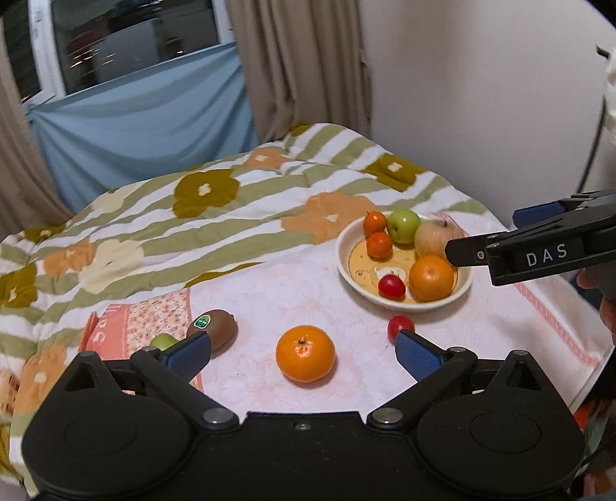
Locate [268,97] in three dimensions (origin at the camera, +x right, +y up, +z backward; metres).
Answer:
(-0.161, 0.775, -1.136)

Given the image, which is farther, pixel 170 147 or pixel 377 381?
pixel 170 147

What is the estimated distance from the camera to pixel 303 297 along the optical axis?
0.378 metres

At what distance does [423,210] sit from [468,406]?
0.795 m

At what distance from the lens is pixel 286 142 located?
4.099 ft

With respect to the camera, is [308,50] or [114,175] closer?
[308,50]

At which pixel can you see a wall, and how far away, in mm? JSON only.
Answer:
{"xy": [481, 96], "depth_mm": 739}

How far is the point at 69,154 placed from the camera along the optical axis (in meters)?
1.017

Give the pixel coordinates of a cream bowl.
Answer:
(359,281)

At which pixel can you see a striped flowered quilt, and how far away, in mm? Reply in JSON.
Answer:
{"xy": [230, 215], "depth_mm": 855}

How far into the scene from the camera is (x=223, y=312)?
1.102ft

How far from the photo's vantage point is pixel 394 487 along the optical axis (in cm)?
4.0

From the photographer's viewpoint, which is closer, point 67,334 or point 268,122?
point 67,334

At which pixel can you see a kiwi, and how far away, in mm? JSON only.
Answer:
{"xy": [216, 328], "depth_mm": 317}

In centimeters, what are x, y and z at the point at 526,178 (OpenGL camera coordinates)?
(75.1, 30.5, -72.5)

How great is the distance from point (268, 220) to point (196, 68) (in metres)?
0.976

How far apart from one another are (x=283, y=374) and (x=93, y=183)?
4.961 feet

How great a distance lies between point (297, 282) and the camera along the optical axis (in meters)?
0.398

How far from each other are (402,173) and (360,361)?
0.808 metres

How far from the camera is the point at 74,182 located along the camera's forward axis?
111.5 centimetres

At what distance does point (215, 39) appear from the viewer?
1.055 m

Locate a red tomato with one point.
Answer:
(398, 326)
